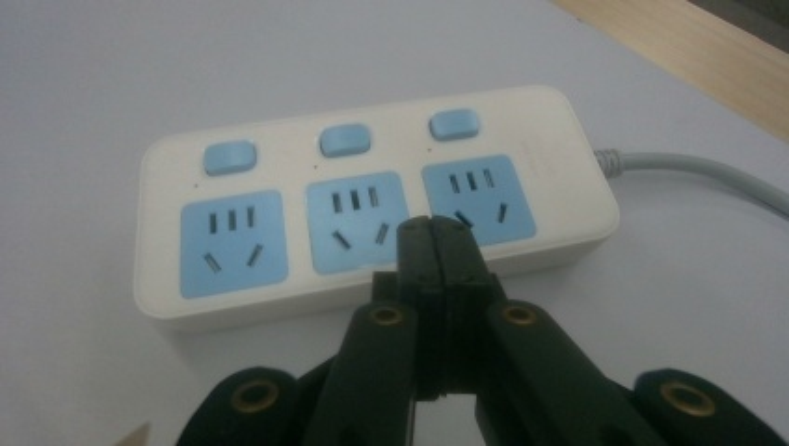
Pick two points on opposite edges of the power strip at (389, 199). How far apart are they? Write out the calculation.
Physical span ≈ 16.6 cm
Endpoints: (137, 242), (596, 165)
Span in the image = √((596 − 137)² + (242 − 165)²) = 465 px
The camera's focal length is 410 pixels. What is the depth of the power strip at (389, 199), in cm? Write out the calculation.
Depth = focal length × physical span / span in the image = 410 × 16.6 / 465 = 14.6 cm
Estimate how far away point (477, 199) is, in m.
0.145
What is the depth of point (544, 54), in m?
0.219
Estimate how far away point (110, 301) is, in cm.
15.5
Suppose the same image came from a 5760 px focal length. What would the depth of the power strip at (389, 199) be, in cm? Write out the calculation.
Depth = focal length × physical span / span in the image = 5760 × 16.6 / 465 = 205.6 cm
